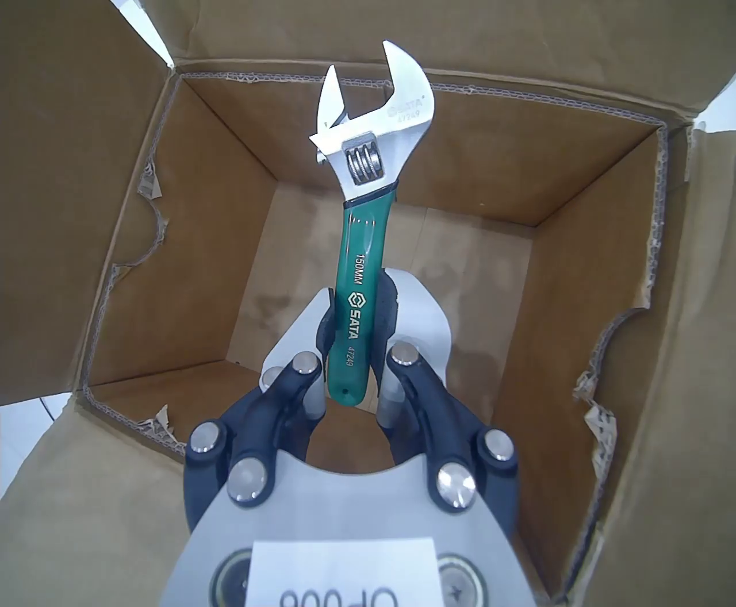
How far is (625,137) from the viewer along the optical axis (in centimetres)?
13.6

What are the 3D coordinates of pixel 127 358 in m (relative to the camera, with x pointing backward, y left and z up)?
(-0.207, 0.176, -0.048)

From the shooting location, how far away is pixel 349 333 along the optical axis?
12.7cm

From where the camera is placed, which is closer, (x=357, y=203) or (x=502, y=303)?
(x=357, y=203)

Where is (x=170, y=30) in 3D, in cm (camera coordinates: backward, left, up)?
(-16.2, 11.9, 17.1)

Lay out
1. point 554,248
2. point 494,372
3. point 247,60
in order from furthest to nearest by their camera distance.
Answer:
point 494,372 > point 554,248 > point 247,60

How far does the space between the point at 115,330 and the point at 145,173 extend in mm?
112

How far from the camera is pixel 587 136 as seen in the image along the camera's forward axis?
0.145 meters

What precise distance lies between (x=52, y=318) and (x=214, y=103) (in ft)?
0.615

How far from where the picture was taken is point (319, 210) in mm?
316

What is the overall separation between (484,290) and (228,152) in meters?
0.276

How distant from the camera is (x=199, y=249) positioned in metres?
0.247

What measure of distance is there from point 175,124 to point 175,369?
8.21 inches

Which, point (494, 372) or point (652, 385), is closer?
point (652, 385)

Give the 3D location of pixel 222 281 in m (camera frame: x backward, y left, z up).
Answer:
(-0.287, 0.140, 0.015)

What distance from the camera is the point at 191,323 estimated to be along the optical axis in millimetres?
261

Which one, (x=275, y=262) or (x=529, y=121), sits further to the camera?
(x=275, y=262)

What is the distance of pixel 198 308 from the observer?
0.265m

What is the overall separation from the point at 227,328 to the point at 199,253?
0.098m

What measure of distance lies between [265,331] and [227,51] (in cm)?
24.6

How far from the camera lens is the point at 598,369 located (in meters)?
0.139

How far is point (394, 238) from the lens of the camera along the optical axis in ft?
0.970

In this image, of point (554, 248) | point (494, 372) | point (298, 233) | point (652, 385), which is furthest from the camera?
point (298, 233)
